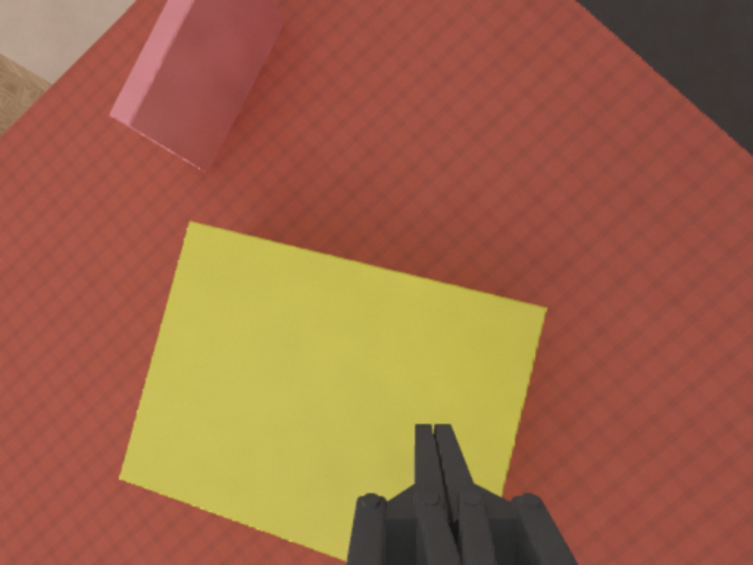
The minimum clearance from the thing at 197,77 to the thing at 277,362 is 4.9 centimeters.
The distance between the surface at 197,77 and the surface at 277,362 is 15.9 centimeters.
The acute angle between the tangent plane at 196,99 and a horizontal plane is 90 deg.
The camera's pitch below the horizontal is 80 deg.
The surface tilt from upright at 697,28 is 0 deg.
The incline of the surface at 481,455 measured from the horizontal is 0 deg.
